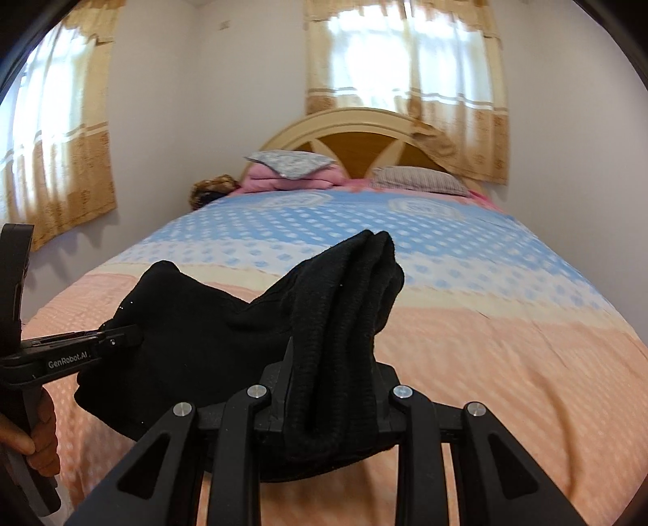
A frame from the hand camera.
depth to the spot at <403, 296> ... 40.0cm
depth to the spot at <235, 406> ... 6.7cm
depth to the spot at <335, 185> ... 138.3cm
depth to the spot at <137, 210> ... 136.2cm
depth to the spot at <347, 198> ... 109.9cm
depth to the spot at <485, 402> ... 20.2cm
